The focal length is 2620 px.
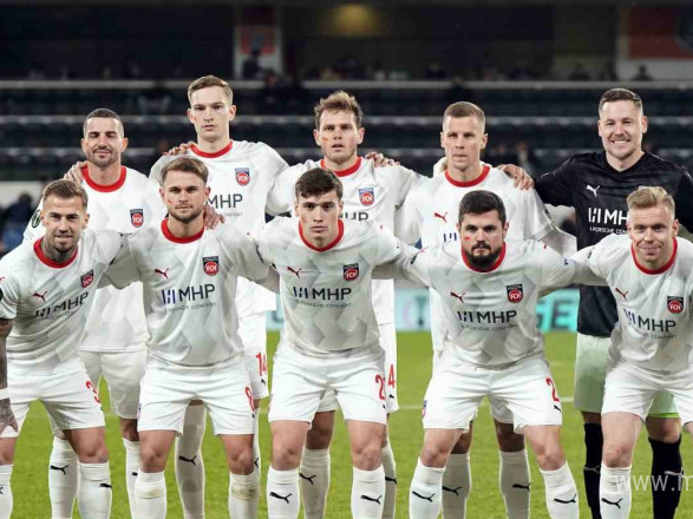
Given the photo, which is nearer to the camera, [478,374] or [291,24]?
[478,374]

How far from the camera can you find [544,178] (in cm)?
1417

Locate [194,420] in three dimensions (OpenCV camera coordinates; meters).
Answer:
(-0.83, 0.88, 14.28)

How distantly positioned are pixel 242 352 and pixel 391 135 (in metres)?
38.4

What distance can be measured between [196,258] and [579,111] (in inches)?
1633

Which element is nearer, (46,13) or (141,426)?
(141,426)

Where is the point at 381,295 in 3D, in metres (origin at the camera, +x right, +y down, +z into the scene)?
(0.20, 0.20, 14.58)

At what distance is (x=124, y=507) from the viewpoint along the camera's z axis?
1618cm

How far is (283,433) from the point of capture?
12.7m

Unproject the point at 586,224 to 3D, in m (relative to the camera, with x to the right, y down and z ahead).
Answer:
(1.26, -0.18, 13.75)

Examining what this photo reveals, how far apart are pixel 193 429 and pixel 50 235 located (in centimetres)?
188

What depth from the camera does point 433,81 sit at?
56283 millimetres

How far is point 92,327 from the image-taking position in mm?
14273

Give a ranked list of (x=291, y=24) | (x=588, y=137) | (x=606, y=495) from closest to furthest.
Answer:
(x=606, y=495) < (x=588, y=137) < (x=291, y=24)

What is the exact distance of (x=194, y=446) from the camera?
14.2 meters

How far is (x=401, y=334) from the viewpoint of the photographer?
36804mm

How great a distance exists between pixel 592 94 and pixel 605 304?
136 feet

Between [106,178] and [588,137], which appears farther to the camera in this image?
[588,137]

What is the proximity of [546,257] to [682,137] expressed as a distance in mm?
39564

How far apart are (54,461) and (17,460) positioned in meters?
5.82

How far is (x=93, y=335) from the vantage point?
1427 centimetres

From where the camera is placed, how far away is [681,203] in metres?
13.5

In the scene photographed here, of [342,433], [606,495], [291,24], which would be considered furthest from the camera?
[291,24]
